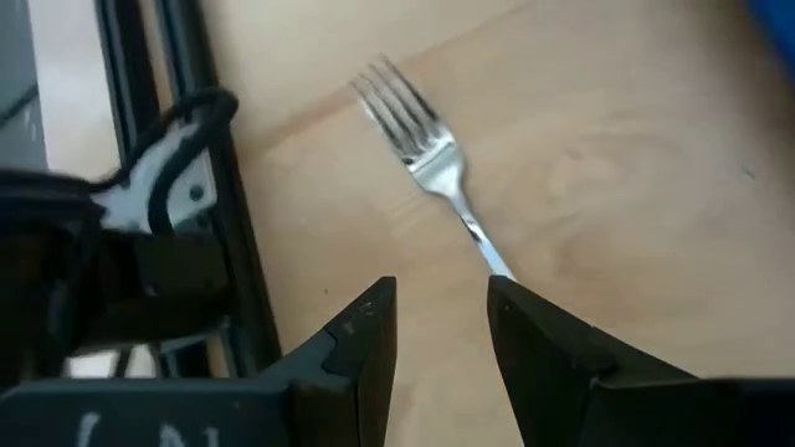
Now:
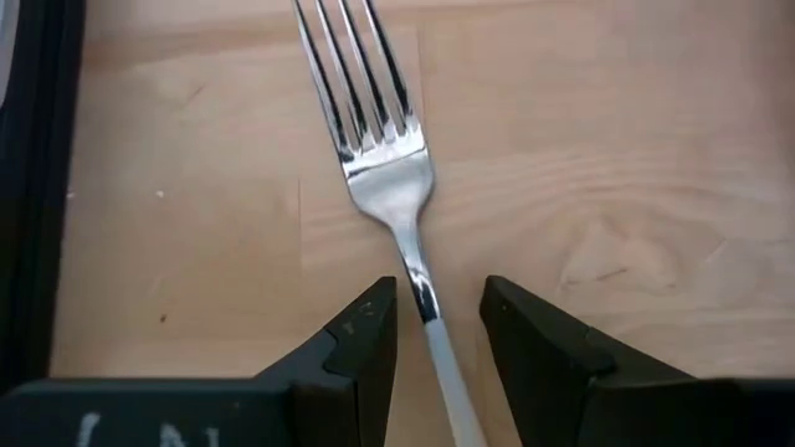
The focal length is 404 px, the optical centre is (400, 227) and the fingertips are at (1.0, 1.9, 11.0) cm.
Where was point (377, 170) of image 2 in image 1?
[430, 164]
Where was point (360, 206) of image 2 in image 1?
[424, 188]
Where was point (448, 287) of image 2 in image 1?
[491, 223]
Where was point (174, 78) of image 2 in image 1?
[289, 152]
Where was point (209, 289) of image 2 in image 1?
[345, 267]
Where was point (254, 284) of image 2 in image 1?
[369, 256]
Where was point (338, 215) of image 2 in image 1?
[408, 199]
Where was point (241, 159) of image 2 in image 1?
[342, 185]
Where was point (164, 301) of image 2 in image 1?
[323, 281]
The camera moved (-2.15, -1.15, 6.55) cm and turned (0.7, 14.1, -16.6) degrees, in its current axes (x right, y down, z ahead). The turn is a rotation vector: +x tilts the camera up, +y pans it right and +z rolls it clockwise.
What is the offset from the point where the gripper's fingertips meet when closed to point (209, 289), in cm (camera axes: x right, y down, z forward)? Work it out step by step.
Match in image 1: (345, 267)
Lens distortion: small
With the camera's turn undone = (345, 267) rotated by (-0.7, -14.1, 16.6) degrees = (228, 241)
Parallax in y = 241 − 289 = -48 px
Pixels from centre = 241 − 227 = 14 px
Depth = (focal length × move down − pixels from centre × move ahead) ÷ parallax = (404 × (-1.15) − 14 × 6.55) ÷ (-48) = (-464.6 − 91.7) ÷ (-48) = -556.3 ÷ (-48) = 11.6 cm
Right of the camera = (x − centre x) × depth ÷ focal length = (209 − 400) × 11.6 ÷ 404 = -5.5 cm
Down from the camera = (y − centre y) × depth ÷ focal length = (289 − 227) × 11.6 ÷ 404 = 1.8 cm
From the fingertips = (right, down, depth) − fingertips = (-5.5, 1.8, 11.6) − (1.0, 1.9, 11.0) = (-6.5, -0.1, 0.6) cm
Would the fingertips close on that exact spot? no
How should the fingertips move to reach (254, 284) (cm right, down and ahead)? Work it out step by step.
Match in image 1: (369, 256)
Lens distortion: small
With the camera's turn undone = (369, 256) rotated by (-0.7, -14.1, 16.6) degrees = (258, 237)
Parallax in y = 237 − 284 = -47 px
Pixels from centre = 237 − 227 = 10 px
Depth = (focal length × move down − pixels from centre × move ahead) ÷ parallax = (404 × (-1.15) − 10 × 6.55) ÷ (-47) = (-464.6 − 65.5) ÷ (-47) = -530.1 ÷ (-47) = 11.3 cm
Right of the camera = (x − centre x) × depth ÷ focal length = (254 − 400) × 11.3 ÷ 404 = -4.1 cm
Down from the camera = (y − centre y) × depth ÷ focal length = (284 − 227) × 11.3 ÷ 404 = 1.6 cm
From the fingertips = (right, down, depth) − fingertips = (-4.1, 1.6, 11.3) − (1.0, 1.9, 11.0) = (-5.1, -0.3, 0.3) cm
Would the fingertips close on that exact spot? no
